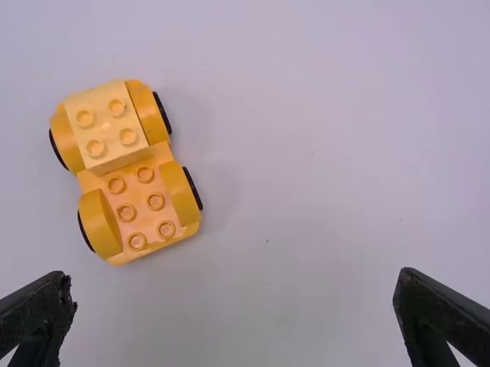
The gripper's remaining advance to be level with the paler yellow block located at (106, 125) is 8 centimeters.
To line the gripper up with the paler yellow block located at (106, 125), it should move 6 centimeters to the left and 2 centimeters up.
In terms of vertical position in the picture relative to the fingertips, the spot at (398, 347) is further down.
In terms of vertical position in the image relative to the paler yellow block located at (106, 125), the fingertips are further down.
